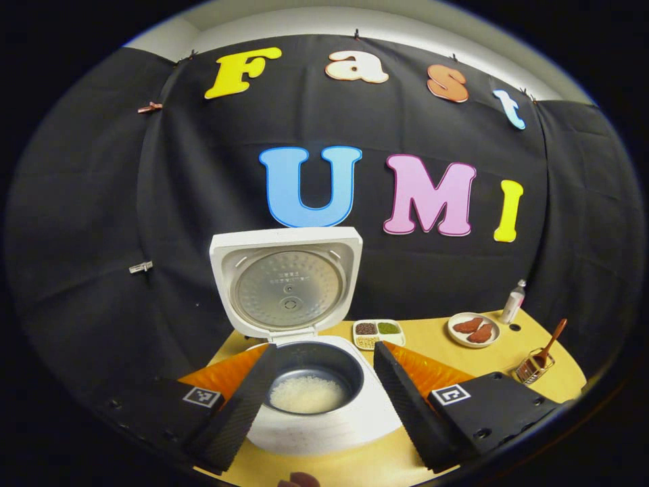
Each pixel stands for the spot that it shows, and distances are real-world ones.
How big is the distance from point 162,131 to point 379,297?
3.632ft

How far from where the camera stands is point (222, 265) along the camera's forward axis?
0.967ft

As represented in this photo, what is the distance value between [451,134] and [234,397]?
881mm

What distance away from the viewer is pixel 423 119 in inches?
22.63

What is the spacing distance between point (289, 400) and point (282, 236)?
1.170 ft

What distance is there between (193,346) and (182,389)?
985 mm

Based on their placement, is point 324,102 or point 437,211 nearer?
point 324,102

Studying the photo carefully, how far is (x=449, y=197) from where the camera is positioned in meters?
0.651

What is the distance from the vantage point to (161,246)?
659 mm

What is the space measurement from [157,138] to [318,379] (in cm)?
101.5

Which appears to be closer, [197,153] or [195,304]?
[197,153]

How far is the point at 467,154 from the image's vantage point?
60.3cm

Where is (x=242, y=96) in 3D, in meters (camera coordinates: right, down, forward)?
(-0.278, -0.579, 0.541)

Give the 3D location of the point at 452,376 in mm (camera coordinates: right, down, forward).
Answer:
(69, 80, 79)

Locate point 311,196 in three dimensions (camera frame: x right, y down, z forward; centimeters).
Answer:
(-3.9, -16.6, 65.9)

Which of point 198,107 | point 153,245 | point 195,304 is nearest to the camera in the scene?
point 198,107

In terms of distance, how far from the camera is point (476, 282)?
2.456 feet

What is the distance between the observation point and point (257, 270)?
324 mm

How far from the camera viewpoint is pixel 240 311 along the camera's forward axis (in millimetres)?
345

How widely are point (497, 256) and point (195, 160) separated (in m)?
1.262

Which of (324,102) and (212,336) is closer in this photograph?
(324,102)

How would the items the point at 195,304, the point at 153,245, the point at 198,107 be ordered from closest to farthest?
1. the point at 198,107
2. the point at 153,245
3. the point at 195,304

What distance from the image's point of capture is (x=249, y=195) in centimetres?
64.9
